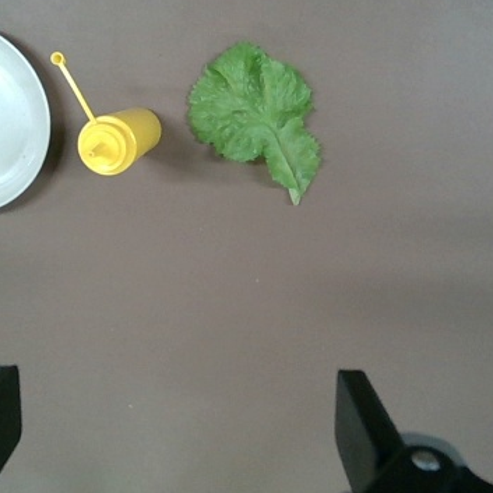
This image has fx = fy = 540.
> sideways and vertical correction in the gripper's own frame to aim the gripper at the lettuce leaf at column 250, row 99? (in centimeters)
5 cm right; 10 cm up.
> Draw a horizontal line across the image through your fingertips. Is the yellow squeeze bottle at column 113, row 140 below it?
No.
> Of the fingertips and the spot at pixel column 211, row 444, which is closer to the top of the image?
The fingertips.
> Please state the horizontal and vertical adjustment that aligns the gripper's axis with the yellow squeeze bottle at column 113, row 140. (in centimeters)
7 cm left; 6 cm up.
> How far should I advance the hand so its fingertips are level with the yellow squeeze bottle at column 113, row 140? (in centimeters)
26 cm.
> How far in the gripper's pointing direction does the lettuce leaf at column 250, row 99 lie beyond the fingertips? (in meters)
0.39 m.
